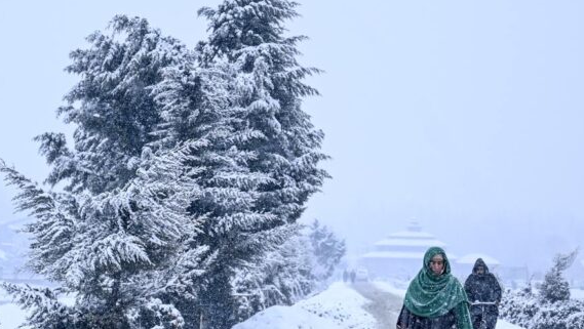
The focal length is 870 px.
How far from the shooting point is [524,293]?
35879 mm

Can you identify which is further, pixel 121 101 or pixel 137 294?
pixel 121 101

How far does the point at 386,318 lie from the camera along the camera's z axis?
32217 millimetres

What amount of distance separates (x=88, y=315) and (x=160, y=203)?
2.20 metres

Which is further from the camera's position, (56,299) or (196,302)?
(196,302)

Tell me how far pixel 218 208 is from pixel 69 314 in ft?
20.3

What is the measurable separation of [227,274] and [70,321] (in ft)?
24.4

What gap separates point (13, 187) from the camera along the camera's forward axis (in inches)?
621

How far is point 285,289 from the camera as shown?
41.4m

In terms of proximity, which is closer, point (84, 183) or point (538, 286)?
point (84, 183)

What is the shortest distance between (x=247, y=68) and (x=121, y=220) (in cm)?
1098

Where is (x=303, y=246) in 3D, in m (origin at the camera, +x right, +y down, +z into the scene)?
(0.82, 5.95, 62.71)

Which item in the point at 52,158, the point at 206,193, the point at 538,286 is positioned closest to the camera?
the point at 206,193

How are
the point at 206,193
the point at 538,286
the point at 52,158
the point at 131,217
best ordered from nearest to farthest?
1. the point at 131,217
2. the point at 206,193
3. the point at 52,158
4. the point at 538,286

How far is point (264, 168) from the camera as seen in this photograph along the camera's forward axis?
2377 cm

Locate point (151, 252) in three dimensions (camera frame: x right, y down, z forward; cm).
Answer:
(-238, 150, 1466)

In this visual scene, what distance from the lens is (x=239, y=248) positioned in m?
21.0

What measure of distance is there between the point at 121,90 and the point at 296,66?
4.99m

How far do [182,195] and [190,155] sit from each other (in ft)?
14.4

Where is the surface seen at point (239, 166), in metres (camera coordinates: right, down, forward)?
(-1.26, 0.05, 20.84)

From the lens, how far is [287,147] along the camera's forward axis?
24.7 meters

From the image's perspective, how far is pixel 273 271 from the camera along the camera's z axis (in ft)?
115

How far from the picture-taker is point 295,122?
2518 cm
